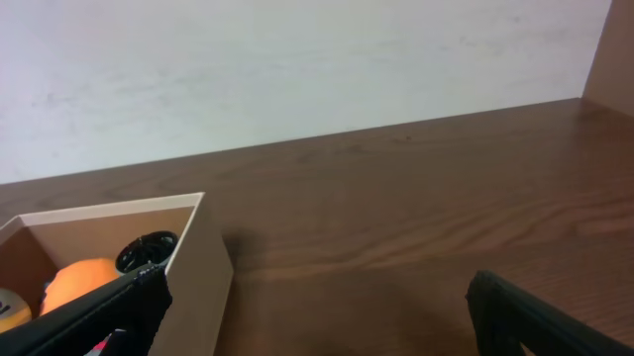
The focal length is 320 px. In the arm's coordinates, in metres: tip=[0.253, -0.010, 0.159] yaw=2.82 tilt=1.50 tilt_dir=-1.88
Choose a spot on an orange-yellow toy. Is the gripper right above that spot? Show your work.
Orange-yellow toy: at (80, 281)
Spot straight below the gripper: below the picture
Error right in the picture ~ -0.217 m
Error up in the picture ~ 0.123 m
Picture right, in the arm's axes = (cos(yaw), sin(yaw)) = (cos(2.82), sin(2.82)) = (-0.949, 0.316)
Picture up, in the arm's axes = (-sin(yaw), cos(yaw)) = (-0.316, -0.949)
Move = error right * picture right + error up * picture up = -0.217 * (-0.949, 0.316) + 0.123 * (-0.316, -0.949) = (0.167, -0.185) m
Goal = tip + move = (0.253, -0.010) + (0.167, -0.185) = (0.420, -0.195) m
Length of the move = sqrt(0.167**2 + (-0.185)**2) = 0.249 m
Lined up (within 0.02 m)? 0.249 >= 0.02, so no
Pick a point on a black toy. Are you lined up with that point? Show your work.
Black toy: at (147, 250)
Spot straight below the gripper: below the picture
Error right in the picture ~ -0.156 m
Error up in the picture ~ 0.135 m
Picture right, in the arm's axes = (cos(yaw), sin(yaw)) = (cos(2.82), sin(2.82)) = (-0.949, 0.316)
Picture up, in the arm's axes = (-sin(yaw), cos(yaw)) = (-0.316, -0.949)
Move = error right * picture right + error up * picture up = -0.156 * (-0.949, 0.316) + 0.135 * (-0.316, -0.949) = (0.105, -0.177) m
Goal = tip + move = (0.253, -0.010) + (0.105, -0.177) = (0.358, -0.187) m
Length of the move = sqrt(0.105**2 + (-0.177)**2) = 0.206 m
Lined up (within 0.02 m)? 0.206 >= 0.02, so no
